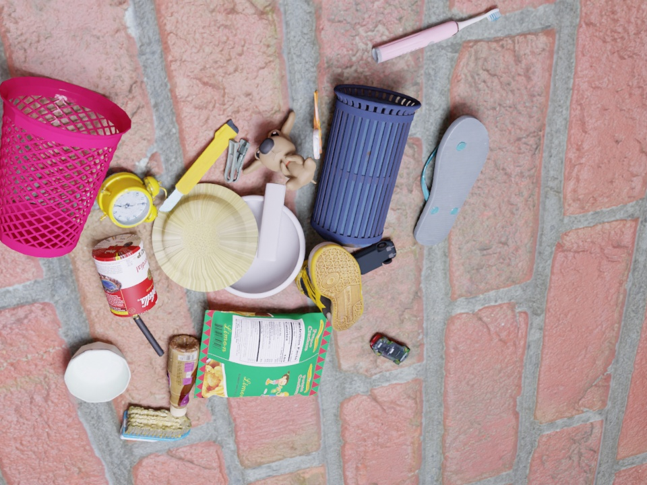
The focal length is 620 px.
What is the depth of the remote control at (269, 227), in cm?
103.4
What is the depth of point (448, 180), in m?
1.11
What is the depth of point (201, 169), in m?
1.02
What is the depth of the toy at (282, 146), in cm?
101.2
